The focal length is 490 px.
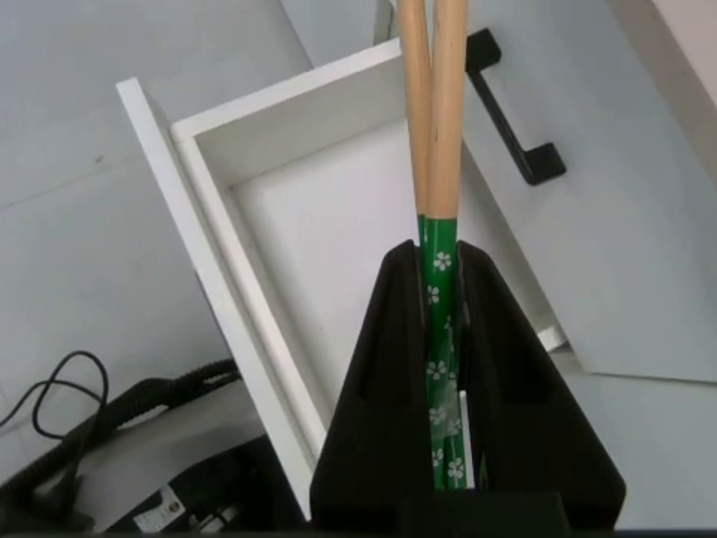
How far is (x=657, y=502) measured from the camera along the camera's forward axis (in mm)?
348

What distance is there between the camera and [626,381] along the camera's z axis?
31.3cm

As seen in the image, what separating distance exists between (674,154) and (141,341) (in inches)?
35.46

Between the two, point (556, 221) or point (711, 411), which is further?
point (556, 221)

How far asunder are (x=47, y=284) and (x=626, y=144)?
0.997 meters

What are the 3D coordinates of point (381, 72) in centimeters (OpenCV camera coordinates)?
(2.2, -19.3, 47.8)

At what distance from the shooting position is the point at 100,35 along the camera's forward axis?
3.227 feet

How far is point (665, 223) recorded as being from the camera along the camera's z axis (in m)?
0.213

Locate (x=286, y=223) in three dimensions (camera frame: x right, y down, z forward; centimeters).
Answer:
(-8.3, -5.2, 56.5)

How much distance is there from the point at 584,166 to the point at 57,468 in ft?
2.328

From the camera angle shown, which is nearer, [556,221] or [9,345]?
[556,221]

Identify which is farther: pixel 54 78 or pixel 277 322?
pixel 54 78

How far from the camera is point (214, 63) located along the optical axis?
95.4 centimetres

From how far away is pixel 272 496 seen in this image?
66.5 centimetres

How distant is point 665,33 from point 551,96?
4.02 inches

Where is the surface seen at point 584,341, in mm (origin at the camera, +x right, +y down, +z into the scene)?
(164, 53, 344)

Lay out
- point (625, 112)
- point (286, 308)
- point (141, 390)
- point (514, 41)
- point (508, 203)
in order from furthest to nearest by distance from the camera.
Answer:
point (141, 390) → point (286, 308) → point (508, 203) → point (514, 41) → point (625, 112)

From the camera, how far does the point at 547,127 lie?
0.272 meters

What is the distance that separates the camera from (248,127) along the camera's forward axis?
0.472 meters

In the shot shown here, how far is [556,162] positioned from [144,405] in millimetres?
622

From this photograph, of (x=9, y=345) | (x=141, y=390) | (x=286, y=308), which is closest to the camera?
(x=286, y=308)

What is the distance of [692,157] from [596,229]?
9.1 centimetres

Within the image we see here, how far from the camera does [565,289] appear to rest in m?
0.340
